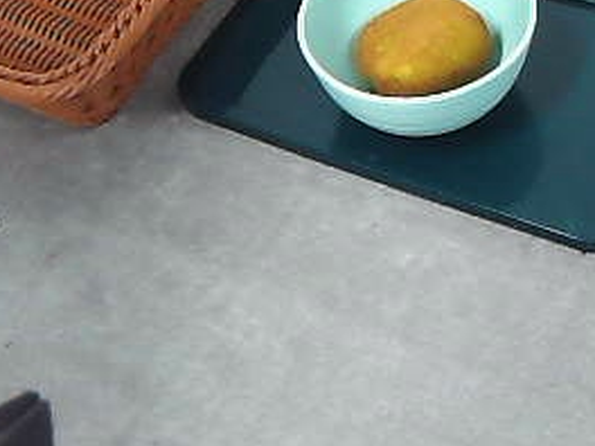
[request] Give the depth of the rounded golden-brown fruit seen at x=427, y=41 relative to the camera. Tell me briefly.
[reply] 501 millimetres.
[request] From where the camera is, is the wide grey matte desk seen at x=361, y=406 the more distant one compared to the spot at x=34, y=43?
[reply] Nope.
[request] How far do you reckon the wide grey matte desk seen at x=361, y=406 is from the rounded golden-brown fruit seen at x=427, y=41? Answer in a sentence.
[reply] It's about 183 millimetres.
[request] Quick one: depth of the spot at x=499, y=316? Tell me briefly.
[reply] 462 millimetres or so.
